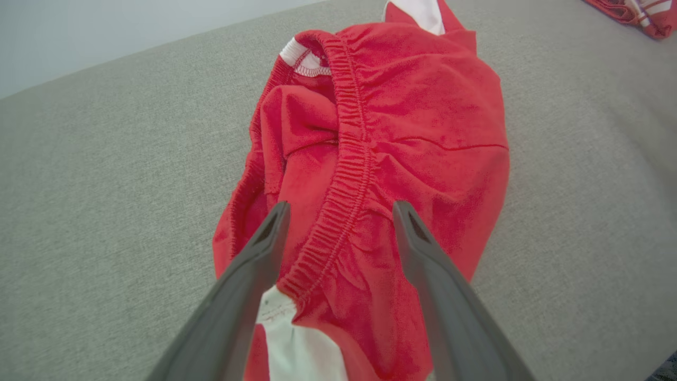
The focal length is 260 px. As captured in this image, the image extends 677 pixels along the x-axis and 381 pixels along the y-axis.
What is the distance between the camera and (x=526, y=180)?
185 millimetres

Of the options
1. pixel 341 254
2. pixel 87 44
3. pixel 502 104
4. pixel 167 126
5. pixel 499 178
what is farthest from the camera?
pixel 87 44

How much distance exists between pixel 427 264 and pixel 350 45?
15.9 centimetres

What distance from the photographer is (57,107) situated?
0.240 metres

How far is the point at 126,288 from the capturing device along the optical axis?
0.153 meters

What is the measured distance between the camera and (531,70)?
23.6 cm

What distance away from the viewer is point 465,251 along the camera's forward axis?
14.7 centimetres

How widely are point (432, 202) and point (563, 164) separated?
0.438ft

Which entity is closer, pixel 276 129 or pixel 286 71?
pixel 276 129

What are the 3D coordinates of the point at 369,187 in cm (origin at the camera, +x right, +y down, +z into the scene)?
(1.7, -0.8, 14.2)

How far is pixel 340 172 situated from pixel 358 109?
0.045 meters

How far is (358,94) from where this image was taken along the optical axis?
0.161m

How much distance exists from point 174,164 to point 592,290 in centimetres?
30.0

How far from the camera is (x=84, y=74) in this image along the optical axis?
0.266 metres

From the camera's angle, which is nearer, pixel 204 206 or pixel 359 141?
pixel 359 141

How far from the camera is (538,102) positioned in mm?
217

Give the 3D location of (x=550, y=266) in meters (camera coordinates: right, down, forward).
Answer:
(0.136, 0.043, 0.162)

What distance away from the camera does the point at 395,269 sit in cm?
13.3

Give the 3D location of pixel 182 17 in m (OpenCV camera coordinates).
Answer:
(-0.255, -0.298, 0.402)

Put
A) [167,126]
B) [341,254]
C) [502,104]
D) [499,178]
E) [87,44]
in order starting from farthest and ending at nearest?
[87,44] → [167,126] → [502,104] → [499,178] → [341,254]

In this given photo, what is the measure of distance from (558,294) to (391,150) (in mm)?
138

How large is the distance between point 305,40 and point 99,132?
195 millimetres

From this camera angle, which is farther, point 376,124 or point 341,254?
point 376,124
